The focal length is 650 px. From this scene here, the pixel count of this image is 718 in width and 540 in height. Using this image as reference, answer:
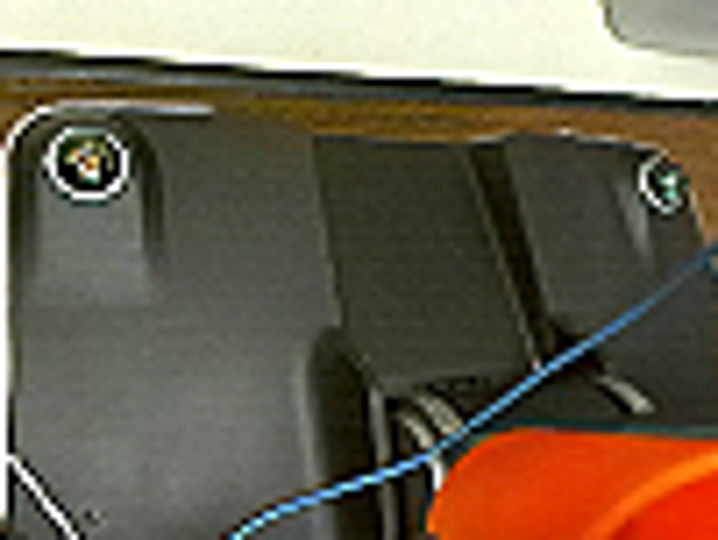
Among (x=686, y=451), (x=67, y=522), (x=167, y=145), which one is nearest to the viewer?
(x=686, y=451)

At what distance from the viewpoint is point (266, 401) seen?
43.9cm

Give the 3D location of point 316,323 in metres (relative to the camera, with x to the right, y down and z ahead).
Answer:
(-0.031, 0.039, 0.471)

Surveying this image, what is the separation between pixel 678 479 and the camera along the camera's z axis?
4.34 inches

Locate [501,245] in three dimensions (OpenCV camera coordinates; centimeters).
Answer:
(13.2, -2.3, 60.7)

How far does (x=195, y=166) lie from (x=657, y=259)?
1.478 ft

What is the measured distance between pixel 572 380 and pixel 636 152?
308mm

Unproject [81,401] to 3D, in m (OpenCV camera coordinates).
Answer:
(-0.177, 0.084, 0.404)

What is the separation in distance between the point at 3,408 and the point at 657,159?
2.067 ft

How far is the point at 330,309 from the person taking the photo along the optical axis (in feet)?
1.572

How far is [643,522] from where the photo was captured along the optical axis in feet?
0.507

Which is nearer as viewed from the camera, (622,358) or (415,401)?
(415,401)

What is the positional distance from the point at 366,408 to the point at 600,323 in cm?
26.6

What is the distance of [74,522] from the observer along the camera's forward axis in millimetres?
377

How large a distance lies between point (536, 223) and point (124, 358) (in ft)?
1.234

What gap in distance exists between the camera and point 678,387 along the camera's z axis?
1.970 feet

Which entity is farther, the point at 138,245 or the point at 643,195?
the point at 643,195

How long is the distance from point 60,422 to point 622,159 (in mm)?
569

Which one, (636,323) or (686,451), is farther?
(636,323)

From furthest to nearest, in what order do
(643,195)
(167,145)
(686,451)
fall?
(643,195)
(167,145)
(686,451)

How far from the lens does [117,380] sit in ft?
1.365

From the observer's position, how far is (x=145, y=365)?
16.72 inches

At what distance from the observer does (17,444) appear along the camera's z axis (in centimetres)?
38.3
